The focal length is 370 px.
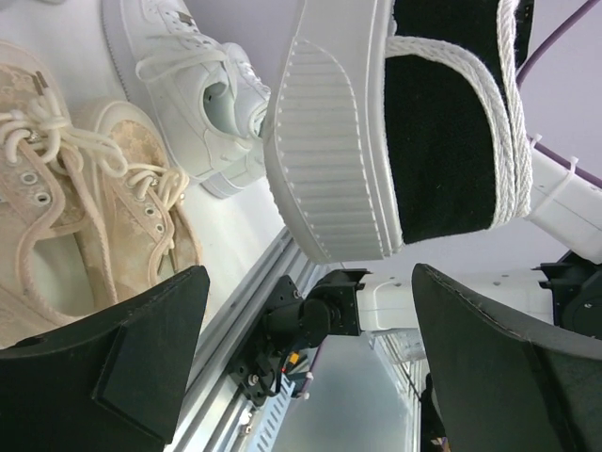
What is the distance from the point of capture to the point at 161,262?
12.35 inches

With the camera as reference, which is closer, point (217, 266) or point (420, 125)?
point (420, 125)

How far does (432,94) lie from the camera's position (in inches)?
4.48

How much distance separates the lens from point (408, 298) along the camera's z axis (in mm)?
411

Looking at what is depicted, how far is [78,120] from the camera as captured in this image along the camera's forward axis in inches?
12.82

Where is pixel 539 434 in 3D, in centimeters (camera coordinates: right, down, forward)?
(4.4, 3.9, 6.9)

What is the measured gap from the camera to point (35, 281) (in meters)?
0.212

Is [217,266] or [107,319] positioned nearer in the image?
[107,319]

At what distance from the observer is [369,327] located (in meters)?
0.425

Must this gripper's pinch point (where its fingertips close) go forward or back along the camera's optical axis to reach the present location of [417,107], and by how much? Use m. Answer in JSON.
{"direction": "back", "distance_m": 0.035}

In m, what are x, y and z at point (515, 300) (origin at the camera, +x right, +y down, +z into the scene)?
(0.212, 0.075, 0.368)

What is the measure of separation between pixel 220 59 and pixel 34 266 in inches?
11.13

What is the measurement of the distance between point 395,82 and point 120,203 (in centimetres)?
25.9

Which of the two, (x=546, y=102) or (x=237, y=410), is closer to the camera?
(x=237, y=410)

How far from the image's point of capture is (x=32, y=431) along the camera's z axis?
6.1cm

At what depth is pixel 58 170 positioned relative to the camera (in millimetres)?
249

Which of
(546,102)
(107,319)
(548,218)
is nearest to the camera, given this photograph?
(107,319)

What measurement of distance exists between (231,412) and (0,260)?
0.291 metres

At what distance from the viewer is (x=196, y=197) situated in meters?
0.471

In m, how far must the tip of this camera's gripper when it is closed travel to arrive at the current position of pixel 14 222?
0.186

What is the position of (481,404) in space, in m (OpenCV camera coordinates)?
(0.043, 0.044, 0.090)

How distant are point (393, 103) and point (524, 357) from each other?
79 millimetres

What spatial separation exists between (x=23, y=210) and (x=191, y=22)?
13.34 inches

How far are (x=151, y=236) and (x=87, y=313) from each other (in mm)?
71

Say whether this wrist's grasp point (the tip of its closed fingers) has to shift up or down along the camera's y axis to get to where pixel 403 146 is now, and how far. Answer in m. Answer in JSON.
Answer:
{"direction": "up", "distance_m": 0.045}

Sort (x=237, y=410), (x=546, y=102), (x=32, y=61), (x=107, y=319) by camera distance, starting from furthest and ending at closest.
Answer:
(x=546, y=102) → (x=237, y=410) → (x=32, y=61) → (x=107, y=319)

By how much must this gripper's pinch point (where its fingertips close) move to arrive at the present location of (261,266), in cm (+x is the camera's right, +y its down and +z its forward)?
(-6.7, 4.0, 40.5)
